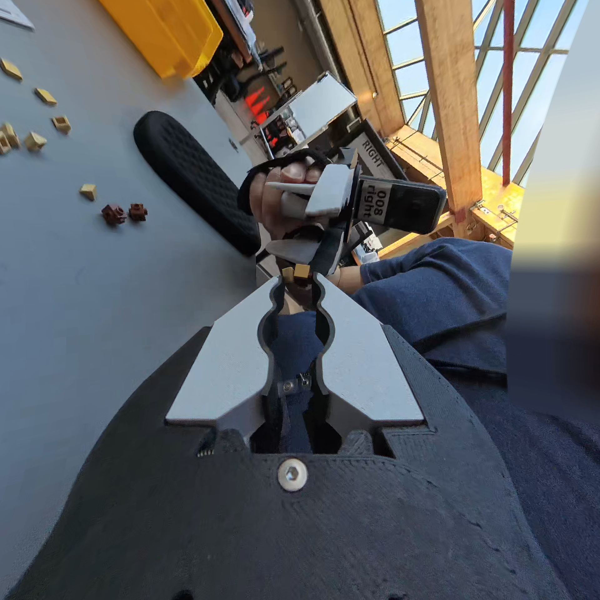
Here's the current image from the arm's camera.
From the camera, how far is the surface at (133, 0) (cm)? Return JSON. Answer: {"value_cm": 31.9}
From the camera's point of view, which is nearer: the yellow bin near (162, 32) or the surface at (332, 393)? Return JSON. Answer: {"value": "surface at (332, 393)"}
Okay, how far behind the small brown-and-tan lego assembly near (300, 272) does the surface at (0, 2) sit (cm)? Return JSON. Answer: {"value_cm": 3.6}
In this photo, does the surface at (4, 534) lie less than 5 centimeters from the point the shot was taken from? Return JSON. Answer: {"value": false}
Which one is closer up, the surface at (265, 122) or the surface at (62, 534)? Return JSON. Answer: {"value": "surface at (62, 534)"}
distance camera the surface at (482, 523)
In cm, please. Return JSON. Answer: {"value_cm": 4.6}
